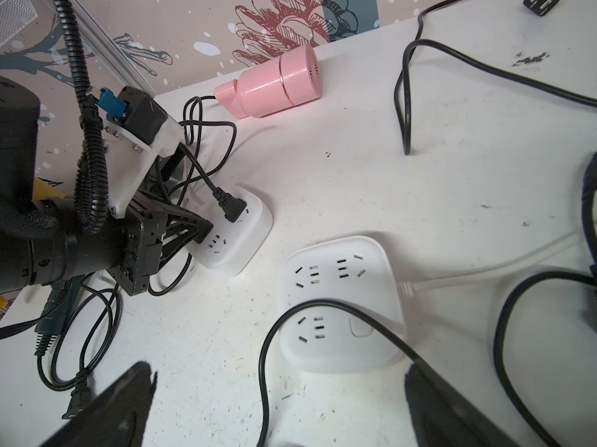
Input: Is the white power strip at pixel column 339, row 269 less than 30 centimeters from the gripper's fingertips? (Y/N)
Output: Y
Input: Is the black plug at pixel column 232, row 204 positioned less than 50 centimeters from the arm's fingertips? (Y/N)
Output: Y
